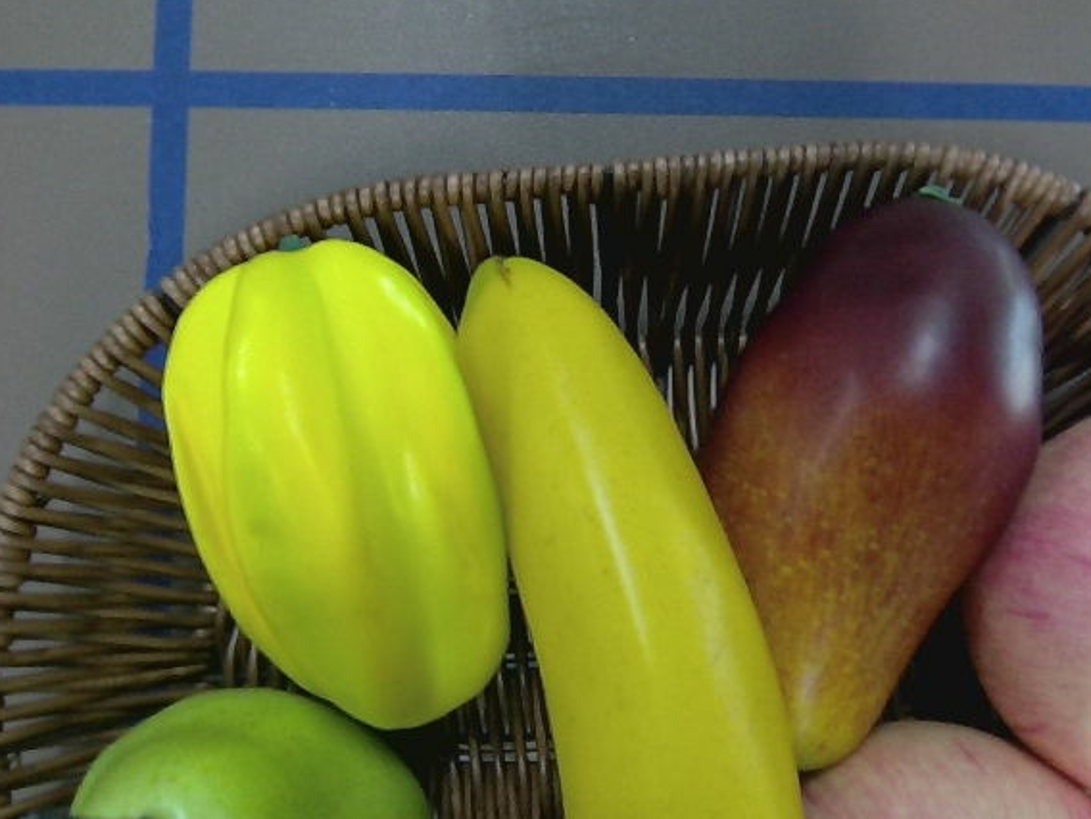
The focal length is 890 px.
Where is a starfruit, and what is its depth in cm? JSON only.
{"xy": [340, 470], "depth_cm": 15.9}
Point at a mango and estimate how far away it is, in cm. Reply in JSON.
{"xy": [886, 491], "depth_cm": 17.2}
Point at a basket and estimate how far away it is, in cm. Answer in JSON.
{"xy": [62, 564], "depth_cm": 20.2}
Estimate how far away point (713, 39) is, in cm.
24.4
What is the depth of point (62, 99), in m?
0.242
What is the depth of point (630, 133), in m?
0.243
